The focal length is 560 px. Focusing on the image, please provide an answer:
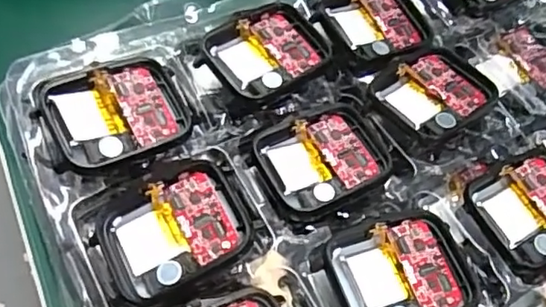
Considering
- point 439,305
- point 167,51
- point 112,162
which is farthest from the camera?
point 167,51

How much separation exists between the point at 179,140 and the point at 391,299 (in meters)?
0.088

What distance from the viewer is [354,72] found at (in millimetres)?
219

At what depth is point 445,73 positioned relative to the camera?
216 millimetres

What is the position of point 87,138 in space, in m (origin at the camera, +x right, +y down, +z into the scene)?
(-0.061, -0.005, 0.192)

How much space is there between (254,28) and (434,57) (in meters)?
0.072

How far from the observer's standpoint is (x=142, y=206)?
0.187m

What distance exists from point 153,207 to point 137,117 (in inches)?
1.35

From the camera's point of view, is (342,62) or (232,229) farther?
(342,62)

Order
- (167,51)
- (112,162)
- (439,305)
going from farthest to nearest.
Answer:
(167,51)
(112,162)
(439,305)

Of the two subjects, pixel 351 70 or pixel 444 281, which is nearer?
pixel 444 281

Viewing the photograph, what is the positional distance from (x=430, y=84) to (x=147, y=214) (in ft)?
0.374

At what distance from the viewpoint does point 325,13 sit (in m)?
0.230

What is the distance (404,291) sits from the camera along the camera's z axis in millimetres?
170

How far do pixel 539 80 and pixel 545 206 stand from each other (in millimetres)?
72

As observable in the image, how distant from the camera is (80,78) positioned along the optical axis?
0.657ft

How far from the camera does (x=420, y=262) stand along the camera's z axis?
17.4 centimetres

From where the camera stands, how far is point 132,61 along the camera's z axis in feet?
0.686

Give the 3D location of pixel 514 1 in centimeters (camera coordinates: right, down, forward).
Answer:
(10.6, -6.7, 24.1)

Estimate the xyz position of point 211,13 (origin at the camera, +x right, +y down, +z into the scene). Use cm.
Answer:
(-2.4, -5.6, 23.0)

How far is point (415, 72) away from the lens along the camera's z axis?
0.216 m

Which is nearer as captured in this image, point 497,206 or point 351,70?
point 497,206

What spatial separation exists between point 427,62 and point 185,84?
9.4 centimetres
